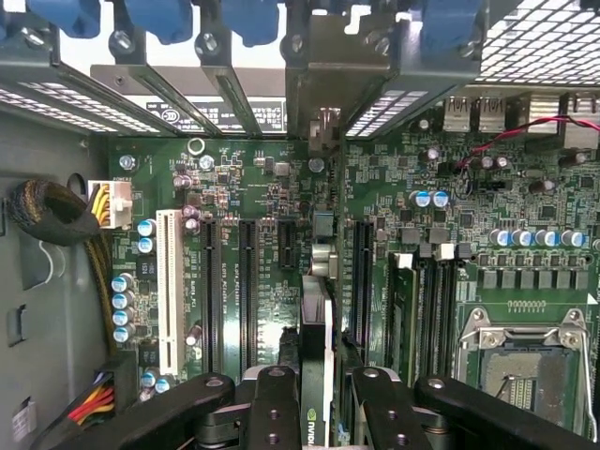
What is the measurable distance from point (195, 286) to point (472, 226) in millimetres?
155

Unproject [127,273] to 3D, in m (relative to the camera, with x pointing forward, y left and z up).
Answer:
(0.199, 0.093, -0.024)

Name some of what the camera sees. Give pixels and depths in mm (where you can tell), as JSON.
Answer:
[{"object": "surrounding motherboard", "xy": [272, 187], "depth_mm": 198}, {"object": "gpu", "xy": [316, 357]}]

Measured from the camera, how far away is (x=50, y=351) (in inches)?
6.31

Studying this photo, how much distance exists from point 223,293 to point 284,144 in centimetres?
8.7

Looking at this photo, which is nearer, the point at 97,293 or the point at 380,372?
the point at 380,372

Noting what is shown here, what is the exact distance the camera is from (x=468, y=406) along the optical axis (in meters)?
0.087

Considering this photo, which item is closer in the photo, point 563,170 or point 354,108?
point 354,108

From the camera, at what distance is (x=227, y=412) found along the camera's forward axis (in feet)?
0.297

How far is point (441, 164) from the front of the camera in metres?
0.195

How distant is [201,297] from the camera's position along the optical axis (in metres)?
0.200

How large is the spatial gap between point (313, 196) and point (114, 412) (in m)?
0.149

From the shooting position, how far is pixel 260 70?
0.093m

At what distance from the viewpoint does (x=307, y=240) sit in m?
0.200

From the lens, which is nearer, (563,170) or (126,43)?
(126,43)

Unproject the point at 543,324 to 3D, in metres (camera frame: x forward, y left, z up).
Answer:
(0.208, -0.139, -0.054)

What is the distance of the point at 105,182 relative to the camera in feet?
0.568

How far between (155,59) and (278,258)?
4.97 inches
